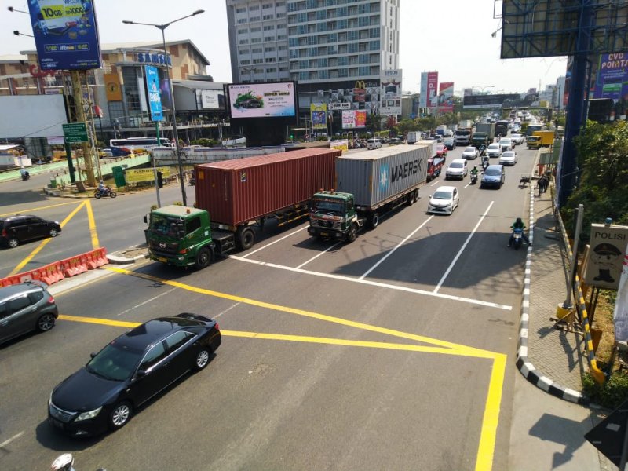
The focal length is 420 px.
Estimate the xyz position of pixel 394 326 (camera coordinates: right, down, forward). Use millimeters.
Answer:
(2425, 2733, 12523)

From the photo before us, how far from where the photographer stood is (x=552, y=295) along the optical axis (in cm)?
1398

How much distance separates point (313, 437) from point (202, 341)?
378 cm

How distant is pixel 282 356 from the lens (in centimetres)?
1094

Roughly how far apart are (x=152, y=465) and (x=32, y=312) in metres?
7.30

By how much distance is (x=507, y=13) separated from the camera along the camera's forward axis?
69.5 ft

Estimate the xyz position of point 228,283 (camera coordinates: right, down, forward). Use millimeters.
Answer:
(-3333, 1872, 16109)

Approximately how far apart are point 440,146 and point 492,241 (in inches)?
1252

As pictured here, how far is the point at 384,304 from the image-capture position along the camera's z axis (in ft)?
46.1

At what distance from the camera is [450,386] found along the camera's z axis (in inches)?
377

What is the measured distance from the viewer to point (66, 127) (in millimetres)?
36812

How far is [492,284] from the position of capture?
15.6 metres

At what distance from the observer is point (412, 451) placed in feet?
25.1

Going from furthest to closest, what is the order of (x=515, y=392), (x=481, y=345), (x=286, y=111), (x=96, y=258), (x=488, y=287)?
(x=286, y=111)
(x=96, y=258)
(x=488, y=287)
(x=481, y=345)
(x=515, y=392)

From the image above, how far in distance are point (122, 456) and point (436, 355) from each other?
7551mm

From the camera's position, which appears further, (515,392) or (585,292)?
(585,292)

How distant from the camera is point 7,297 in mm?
11750

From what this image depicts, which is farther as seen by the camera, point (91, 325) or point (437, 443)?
point (91, 325)

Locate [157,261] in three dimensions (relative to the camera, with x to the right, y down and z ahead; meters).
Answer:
(-6.73, 1.10, 17.86)

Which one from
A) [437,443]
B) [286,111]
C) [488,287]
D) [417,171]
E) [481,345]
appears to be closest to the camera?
[437,443]

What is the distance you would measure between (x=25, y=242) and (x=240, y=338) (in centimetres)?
1732

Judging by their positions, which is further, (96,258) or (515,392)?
(96,258)

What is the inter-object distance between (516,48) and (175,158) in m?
48.3
